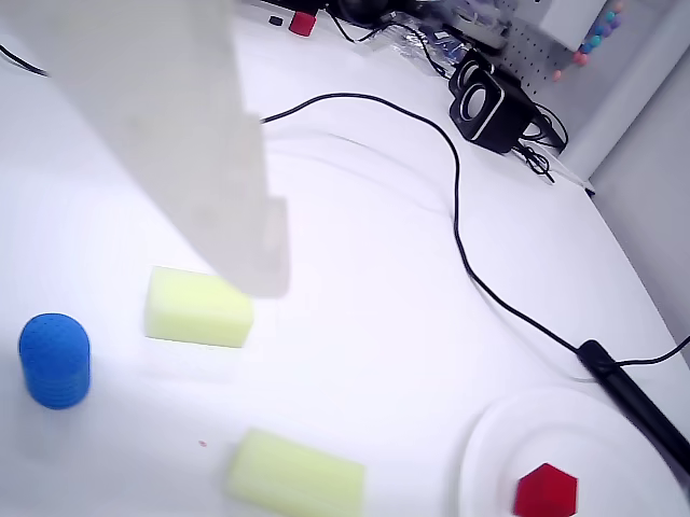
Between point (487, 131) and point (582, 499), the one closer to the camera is point (582, 499).
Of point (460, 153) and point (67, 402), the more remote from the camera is point (460, 153).
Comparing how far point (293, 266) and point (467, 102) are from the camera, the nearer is point (293, 266).
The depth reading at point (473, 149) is 0.80 m.
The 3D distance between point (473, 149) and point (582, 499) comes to 0.46 m.
